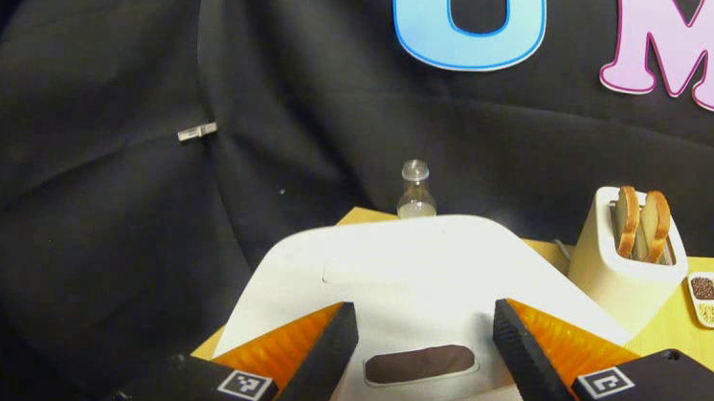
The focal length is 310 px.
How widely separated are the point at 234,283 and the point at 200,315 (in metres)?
0.171

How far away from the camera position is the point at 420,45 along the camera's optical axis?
480 mm

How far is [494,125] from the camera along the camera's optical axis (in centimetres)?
50.0

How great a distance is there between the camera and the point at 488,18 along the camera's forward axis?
398mm

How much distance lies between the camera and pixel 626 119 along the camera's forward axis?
363 millimetres

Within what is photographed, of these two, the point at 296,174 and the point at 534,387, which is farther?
the point at 296,174

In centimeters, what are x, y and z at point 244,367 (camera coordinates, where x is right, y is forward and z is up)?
(-4.6, 9.4, -7.1)

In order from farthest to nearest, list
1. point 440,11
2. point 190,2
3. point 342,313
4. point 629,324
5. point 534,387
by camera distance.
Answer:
1. point 190,2
2. point 440,11
3. point 629,324
4. point 342,313
5. point 534,387

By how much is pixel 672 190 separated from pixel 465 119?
0.476 m

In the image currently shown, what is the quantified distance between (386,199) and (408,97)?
0.270 meters

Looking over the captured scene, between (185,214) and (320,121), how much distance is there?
459 millimetres

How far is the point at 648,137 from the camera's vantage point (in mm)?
352

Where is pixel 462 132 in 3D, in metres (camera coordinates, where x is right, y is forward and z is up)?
(0.197, 0.536, 0.145)

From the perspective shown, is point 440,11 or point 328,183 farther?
point 328,183

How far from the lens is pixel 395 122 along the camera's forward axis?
0.586 meters

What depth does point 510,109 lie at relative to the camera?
469 mm

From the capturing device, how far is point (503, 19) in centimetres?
38.7

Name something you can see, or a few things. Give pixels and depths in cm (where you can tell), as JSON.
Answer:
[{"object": "white rice cooker", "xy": [416, 288]}, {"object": "small bottle", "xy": [413, 189], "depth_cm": 41.7}, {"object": "toaster", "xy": [629, 263], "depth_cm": 23.0}]
